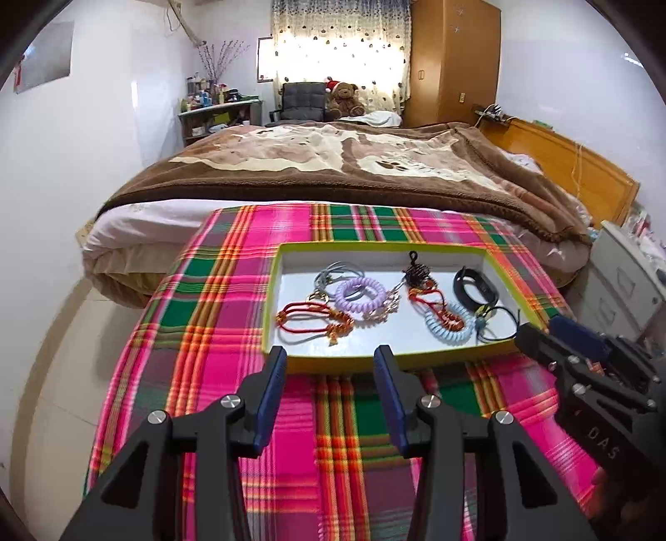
**Depth reading at point column 221, row 320, in centimetres? Return JSON.**
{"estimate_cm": 24.0}

**How far is point column 271, row 159 located from point column 221, row 320, in centimetres? Return JSON.**
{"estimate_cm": 75.4}

**Distance of point column 117, row 334 relative to point column 242, row 374, in centimetres? Return JSON.**
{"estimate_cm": 97.1}

**Need the closer of point column 258, row 395 and point column 520, row 144 to the camera. Return JSON.**
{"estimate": "point column 258, row 395"}

**Need depth of point column 176, row 321 from the camera. Give it in centimetres. Return JSON.**
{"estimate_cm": 23.1}

**Determine the distance from point column 176, row 321 to point column 258, row 395. Give it in centimetres. Return JSON.**
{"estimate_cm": 20.2}

**What's the difference between how far point column 271, row 159 is and how far point column 242, row 374 is from the camera, in centimetres? Return JSON.**
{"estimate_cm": 61.2}

**What's the camera depth reading for point column 117, row 334, in centimetres? Return JSON.**
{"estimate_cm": 75.9}

